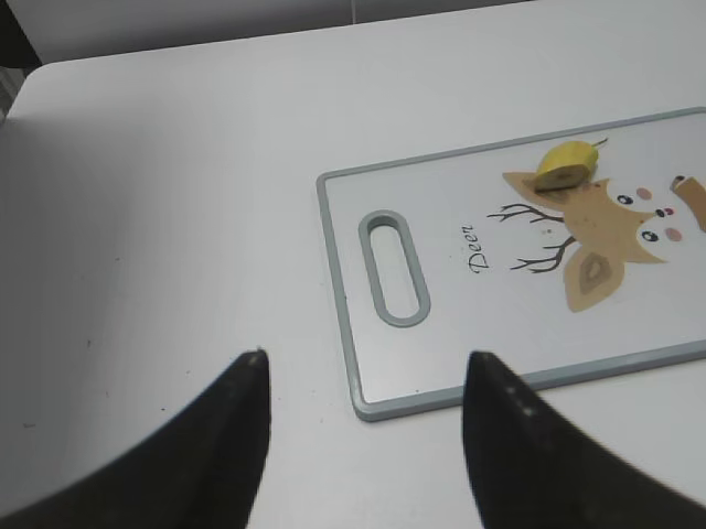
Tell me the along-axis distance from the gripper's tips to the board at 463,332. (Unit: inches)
It's 9.0 inches.
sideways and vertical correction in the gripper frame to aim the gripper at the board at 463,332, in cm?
It's 7.0 centimetres right and 11.3 centimetres down in the gripper's frame.
